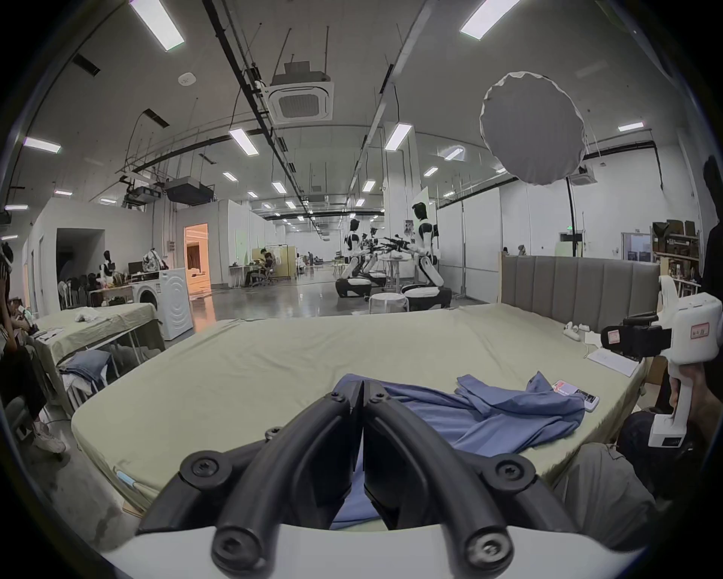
Compute the depth difference, the spot at pixel column 318, row 377 minus the spot at pixel column 450, row 409.

about 0.18m

Is the spot at pixel column 348, row 132 nearer than 9m to the camera or not?

yes

is the spot at pixel column 388, row 219 nearer to camera compared to the spot at pixel column 455, row 269

no

what depth is the spot at pixel column 466, row 133 at

about 5.68m

Could you tell me how far apart the spot at pixel column 348, row 132 and the spot at pixel column 448, row 350 really are?

about 7.72m

Distance from the spot at pixel column 318, row 377 to the spot at pixel column 466, row 133?

about 8.66m

